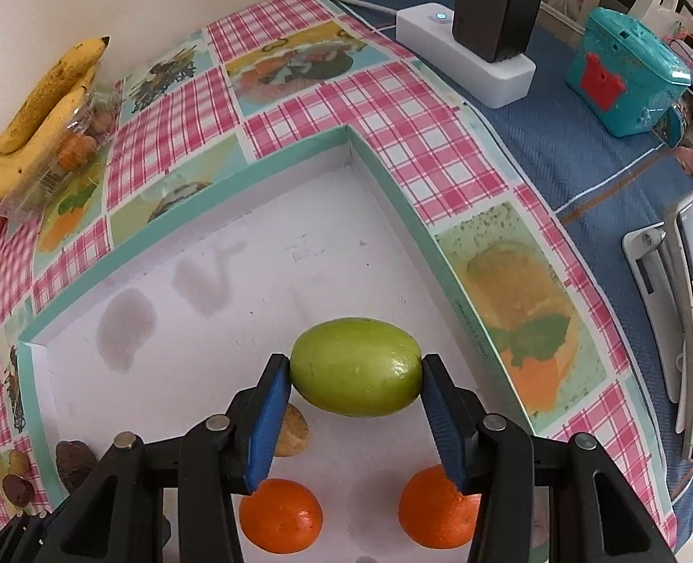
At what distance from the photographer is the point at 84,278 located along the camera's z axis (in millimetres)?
148

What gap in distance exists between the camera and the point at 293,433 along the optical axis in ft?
0.384

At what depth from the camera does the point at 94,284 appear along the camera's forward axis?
15.4cm

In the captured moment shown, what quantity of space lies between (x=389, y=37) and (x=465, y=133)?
0.130m

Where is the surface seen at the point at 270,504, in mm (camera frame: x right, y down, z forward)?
(-30, 87, 101)

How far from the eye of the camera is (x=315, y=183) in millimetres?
167

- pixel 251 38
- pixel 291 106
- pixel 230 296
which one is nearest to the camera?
pixel 230 296

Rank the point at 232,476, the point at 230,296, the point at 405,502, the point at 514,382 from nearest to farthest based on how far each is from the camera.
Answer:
1. the point at 232,476
2. the point at 405,502
3. the point at 514,382
4. the point at 230,296

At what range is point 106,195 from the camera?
0.628ft

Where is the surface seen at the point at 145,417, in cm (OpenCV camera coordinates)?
(-11.4, 7.7, 14.3)

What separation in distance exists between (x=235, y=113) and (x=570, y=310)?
0.778 ft

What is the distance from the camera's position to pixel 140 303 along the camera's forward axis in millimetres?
164

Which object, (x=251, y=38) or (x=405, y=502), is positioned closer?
(x=405, y=502)

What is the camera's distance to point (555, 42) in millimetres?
201

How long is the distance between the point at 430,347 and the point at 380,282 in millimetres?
38

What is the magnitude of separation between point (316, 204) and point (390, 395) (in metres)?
0.104

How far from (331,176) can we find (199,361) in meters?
0.120

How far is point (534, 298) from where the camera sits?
138mm

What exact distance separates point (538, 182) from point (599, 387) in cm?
11.8

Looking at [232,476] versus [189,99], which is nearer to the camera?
[232,476]

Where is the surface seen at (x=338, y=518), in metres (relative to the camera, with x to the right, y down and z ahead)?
(-0.004, 0.109, 0.118)

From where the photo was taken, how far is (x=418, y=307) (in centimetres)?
14.2
